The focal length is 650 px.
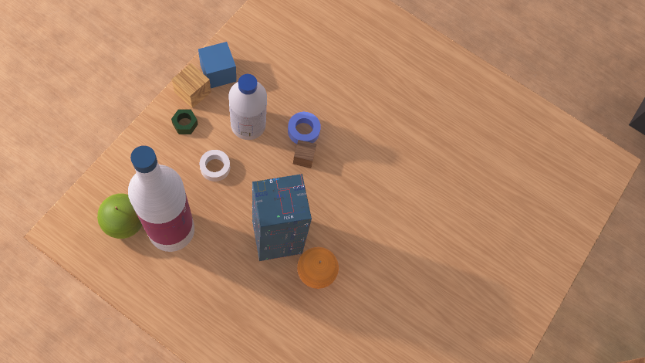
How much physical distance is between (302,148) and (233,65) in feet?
0.631

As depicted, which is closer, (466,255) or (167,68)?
(466,255)

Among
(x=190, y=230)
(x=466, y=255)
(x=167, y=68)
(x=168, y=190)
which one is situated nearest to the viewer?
(x=168, y=190)

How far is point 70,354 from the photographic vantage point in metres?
1.648

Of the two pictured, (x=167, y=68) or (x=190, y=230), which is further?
(x=167, y=68)

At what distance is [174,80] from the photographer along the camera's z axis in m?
1.128

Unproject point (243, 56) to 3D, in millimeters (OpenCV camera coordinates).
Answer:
(-146, -231, 1212)

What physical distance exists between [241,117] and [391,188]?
289 millimetres

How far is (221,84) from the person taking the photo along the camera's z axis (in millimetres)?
1181

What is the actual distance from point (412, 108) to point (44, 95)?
3.947 ft

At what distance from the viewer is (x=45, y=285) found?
67.08 inches

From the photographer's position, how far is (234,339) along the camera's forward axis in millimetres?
1025

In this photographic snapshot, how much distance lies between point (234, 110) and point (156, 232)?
0.782 feet

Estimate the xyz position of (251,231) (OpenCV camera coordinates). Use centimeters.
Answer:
(-11.8, 8.3, 109.1)

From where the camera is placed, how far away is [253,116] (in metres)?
1.070

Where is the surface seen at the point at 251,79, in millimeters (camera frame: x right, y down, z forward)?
(-112, -161, 1029)

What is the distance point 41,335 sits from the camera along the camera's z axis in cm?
165.7

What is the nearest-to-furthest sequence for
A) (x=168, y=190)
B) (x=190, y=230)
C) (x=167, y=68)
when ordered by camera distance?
(x=168, y=190), (x=190, y=230), (x=167, y=68)

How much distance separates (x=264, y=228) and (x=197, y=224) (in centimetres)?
21.6

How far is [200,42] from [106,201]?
43.14 inches

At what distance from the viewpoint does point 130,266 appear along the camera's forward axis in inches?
41.32

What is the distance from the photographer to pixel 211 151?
1.116m
